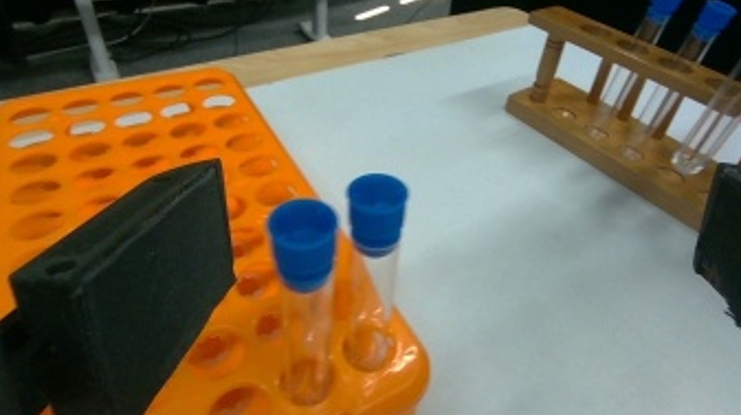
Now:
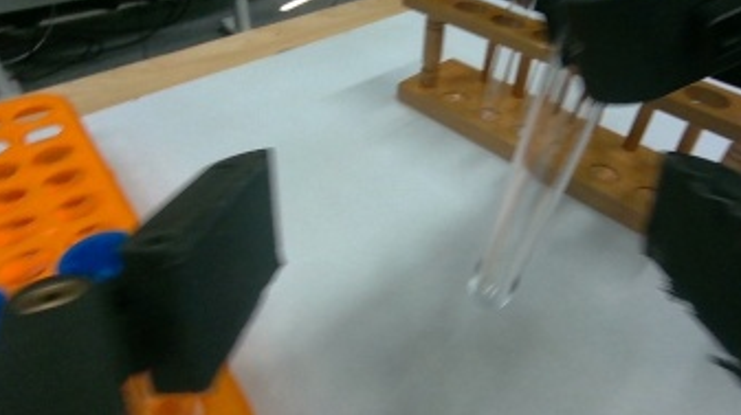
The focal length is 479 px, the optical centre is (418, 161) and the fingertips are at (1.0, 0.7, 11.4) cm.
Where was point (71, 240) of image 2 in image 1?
[260, 192]
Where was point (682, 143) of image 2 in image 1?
out of view
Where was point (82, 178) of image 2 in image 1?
[257, 143]
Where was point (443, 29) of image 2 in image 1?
[562, 48]
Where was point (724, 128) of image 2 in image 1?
out of view
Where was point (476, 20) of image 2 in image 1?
[601, 43]
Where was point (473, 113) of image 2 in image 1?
[582, 130]
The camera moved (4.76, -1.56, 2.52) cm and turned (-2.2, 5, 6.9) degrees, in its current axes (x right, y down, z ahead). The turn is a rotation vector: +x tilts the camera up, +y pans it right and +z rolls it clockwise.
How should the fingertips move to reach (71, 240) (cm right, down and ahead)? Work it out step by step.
In image 1: (260, 192)
Lens distortion: small
Corrected for the turn = (260, 192) rotated by (2.2, -5, -6.9) degrees = (217, 196)
Parallax in x = 217 - 71 = 146 px
Pixels from centre = 217 - 418 = -201 px
Depth = (focal length × move right - pixels from centre × move ahead) / parallax = (479 × 4.76 - (-201) × 2.52) / 146 = (2280.04 - (-506.52)) / 146 = 2786.56 / 146 = 19.1 cm
Right of the camera ≈ -14.0 cm
Down from the camera ≈ 3.2 cm
From the fingertips = (right, down, depth) - fingertips = (-14.0, 3.2, 19.1) - (1.0, 0.7, 11.4) = (-15.0, 2.5, 7.7) cm
Between the fingers? no
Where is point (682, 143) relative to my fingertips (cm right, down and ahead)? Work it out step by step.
In image 1: out of view, so can't triangulate
Depth ≈ 29.9 cm
Right of the camera = (x - centre x) × depth / focal length = (682 - 418) × 29.9 / 479 = 16.5 cm
Down from the camera = (y - centre y) × depth / focal length = (143 - 161) × 29.9 / 479 = -1.1 cm
From the fingertips = (right, down, depth) - fingertips = (16.5, -1.1, 29.9) - (1.0, 0.7, 11.4) = (15.5, -1.8, 18.5) cm
Between the fingers? no
